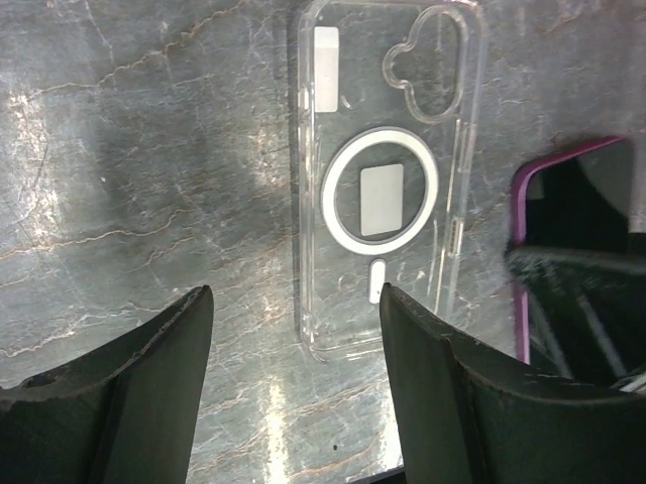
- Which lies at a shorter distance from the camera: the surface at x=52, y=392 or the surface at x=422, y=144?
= surface at x=52, y=392
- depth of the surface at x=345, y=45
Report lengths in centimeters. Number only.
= 16.5
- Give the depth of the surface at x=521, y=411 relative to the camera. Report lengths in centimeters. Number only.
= 5.7
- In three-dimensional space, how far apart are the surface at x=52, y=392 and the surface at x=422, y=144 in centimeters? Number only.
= 16.5
